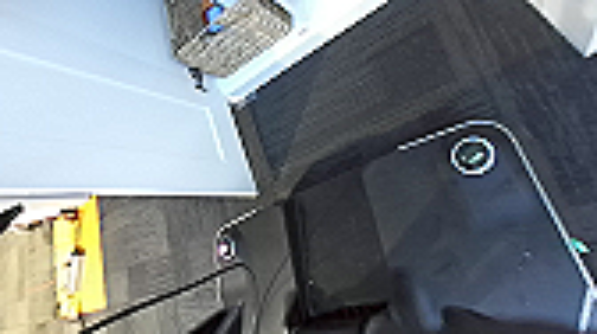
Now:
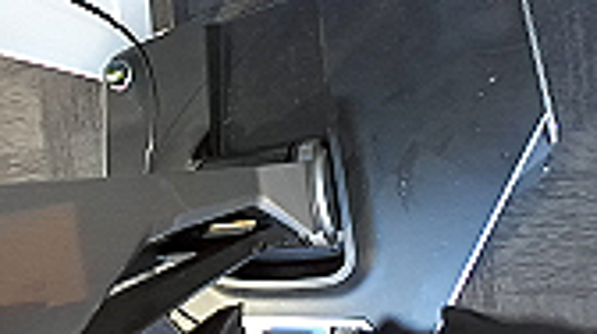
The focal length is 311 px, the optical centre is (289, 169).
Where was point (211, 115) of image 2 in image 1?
[296, 282]
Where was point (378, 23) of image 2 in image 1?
[416, 204]
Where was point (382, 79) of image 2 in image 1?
[429, 253]
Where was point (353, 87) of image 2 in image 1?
[406, 259]
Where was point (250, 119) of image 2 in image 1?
[327, 280]
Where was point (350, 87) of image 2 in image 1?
[403, 259]
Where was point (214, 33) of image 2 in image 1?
[290, 208]
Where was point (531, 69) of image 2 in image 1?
[563, 245]
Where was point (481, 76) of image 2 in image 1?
[517, 252]
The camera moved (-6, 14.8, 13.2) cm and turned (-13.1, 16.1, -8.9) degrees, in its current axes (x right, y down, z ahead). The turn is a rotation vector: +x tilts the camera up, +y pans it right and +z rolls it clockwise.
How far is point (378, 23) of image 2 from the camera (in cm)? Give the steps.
In image 1: (416, 204)
Lens distortion: small
Corrected for the turn = (416, 204) rotated by (13.1, -16.1, 8.9) degrees = (321, 144)
Parallax in y = 144 - 23 = 121 px
Pixels from centre = 144 - 169 = -25 px
Depth = (focal length * move down - pixels from centre * move ahead) / parallax = (311 * 14.8 - (-25) * 13.2) / 121 = (4602.8 - (-330)) / 121 = 4932.8 / 121 = 40.8 cm
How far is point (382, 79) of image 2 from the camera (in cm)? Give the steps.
In image 1: (429, 253)
Lens distortion: small
Corrected for the turn = (429, 253) rotated by (13.1, -16.1, 8.9) degrees = (323, 188)
Parallax in y = 188 - 79 = 109 px
Pixels from centre = 188 - 169 = 19 px
Depth = (focal length * move down - pixels from centre * move ahead) / parallax = (311 * 14.8 - 19 * 13.2) / 109 = (4602.8 - 250.8) / 109 = 4352 / 109 = 39.9 cm
